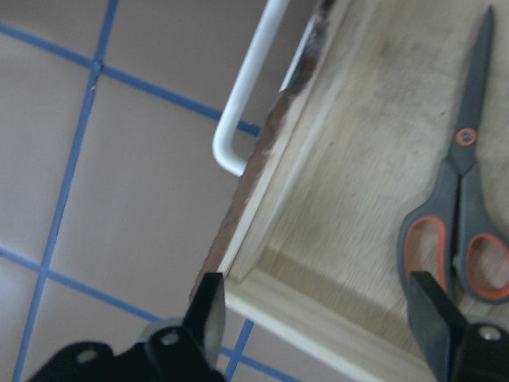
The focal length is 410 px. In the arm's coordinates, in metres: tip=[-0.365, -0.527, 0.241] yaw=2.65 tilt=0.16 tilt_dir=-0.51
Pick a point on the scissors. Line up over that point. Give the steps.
Scissors: at (455, 208)
Where the gripper would land: (329, 236)
Error right in the image ≈ 0.078 m
Error up in the image ≈ 0.025 m
Image right, in the arm's axes = (cos(yaw), sin(yaw)) = (cos(2.65), sin(2.65)) = (-0.882, 0.472)
Image up, in the arm's axes = (-sin(yaw), cos(yaw)) = (-0.472, -0.882)
Move = error right × image right + error up × image up = 0.078 × (-0.882, 0.472) + 0.025 × (-0.472, -0.882) = (-0.081, 0.015) m
Goal = tip + move = (-0.365, -0.527) + (-0.081, 0.015) = (-0.446, -0.512) m
Distance to move = √((-0.081)² + 0.015²) = 0.082 m
Lined up before the move (within 0.02 m)? 0.082 ≥ 0.02, so no
